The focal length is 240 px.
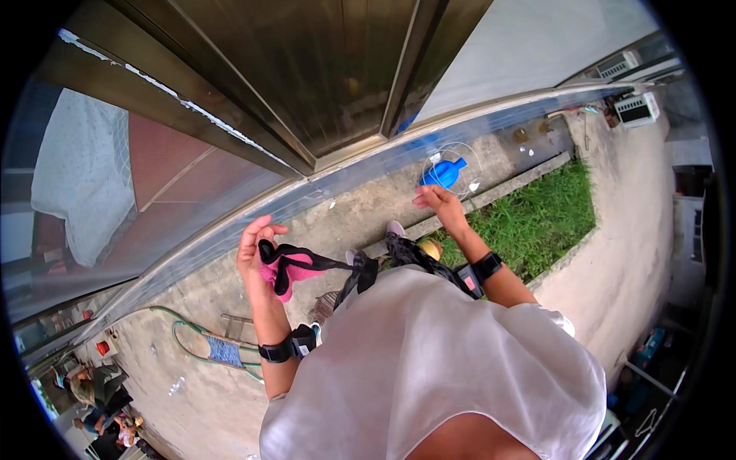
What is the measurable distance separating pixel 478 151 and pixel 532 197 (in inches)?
20.68

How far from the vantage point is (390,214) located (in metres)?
1.392

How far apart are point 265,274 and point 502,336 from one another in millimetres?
294

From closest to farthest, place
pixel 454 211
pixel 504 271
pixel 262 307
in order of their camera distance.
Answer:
1. pixel 262 307
2. pixel 504 271
3. pixel 454 211

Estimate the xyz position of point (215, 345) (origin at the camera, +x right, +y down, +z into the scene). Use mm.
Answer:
(-927, 718, 1169)

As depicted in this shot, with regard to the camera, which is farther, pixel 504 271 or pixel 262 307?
pixel 504 271

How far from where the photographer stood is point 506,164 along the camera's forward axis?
52.66 inches

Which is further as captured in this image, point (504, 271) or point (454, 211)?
point (454, 211)

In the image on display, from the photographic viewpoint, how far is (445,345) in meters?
0.209

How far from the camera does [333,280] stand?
4.678 feet

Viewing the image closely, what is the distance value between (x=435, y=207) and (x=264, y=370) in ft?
1.393

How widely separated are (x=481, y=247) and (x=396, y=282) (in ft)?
0.554

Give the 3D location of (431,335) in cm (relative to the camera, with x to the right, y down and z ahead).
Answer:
(7.2, 10.6, 22.1)

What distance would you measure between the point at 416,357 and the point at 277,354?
22.4 cm

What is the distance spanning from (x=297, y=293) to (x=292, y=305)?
90 millimetres

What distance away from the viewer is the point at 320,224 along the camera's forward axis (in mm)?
1405

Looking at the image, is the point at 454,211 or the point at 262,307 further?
the point at 454,211

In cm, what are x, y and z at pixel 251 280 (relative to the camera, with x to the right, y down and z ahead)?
(-14.8, 6.5, 29.0)

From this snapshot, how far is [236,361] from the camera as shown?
1.177 meters

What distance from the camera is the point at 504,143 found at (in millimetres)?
1333

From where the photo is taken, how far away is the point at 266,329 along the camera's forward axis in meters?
0.311

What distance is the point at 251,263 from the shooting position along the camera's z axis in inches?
11.45

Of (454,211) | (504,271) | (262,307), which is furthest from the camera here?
(454,211)
